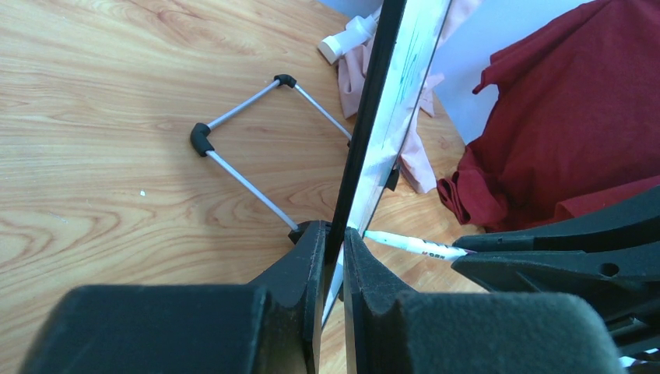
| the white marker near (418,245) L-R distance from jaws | right: 5 centimeters |
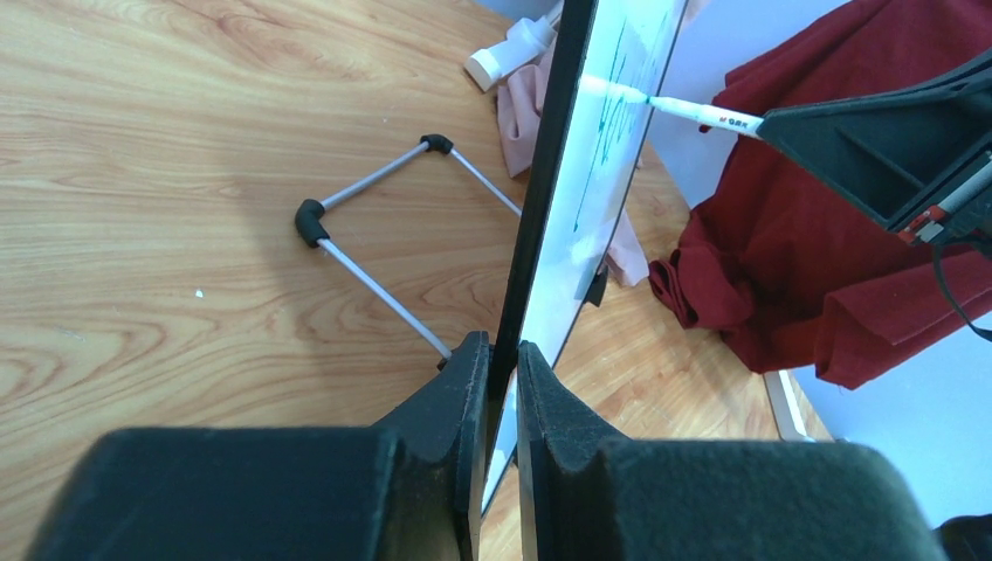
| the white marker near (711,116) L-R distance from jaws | right: 11 centimeters |
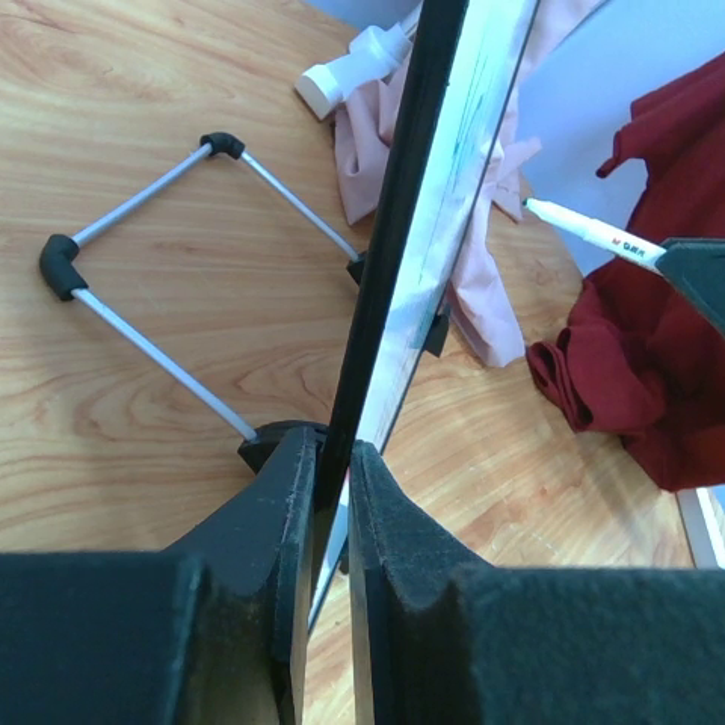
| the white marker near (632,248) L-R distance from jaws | right: 13 centimeters |
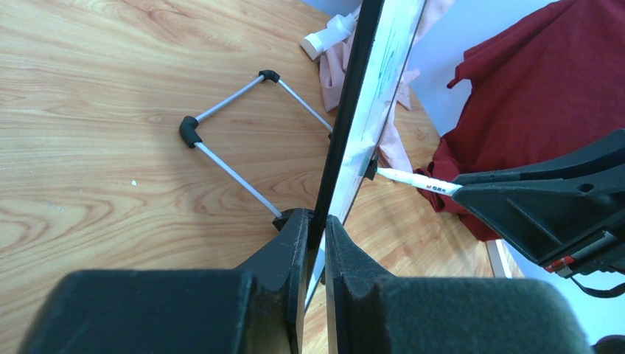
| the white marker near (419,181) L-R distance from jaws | right: 8 centimeters |
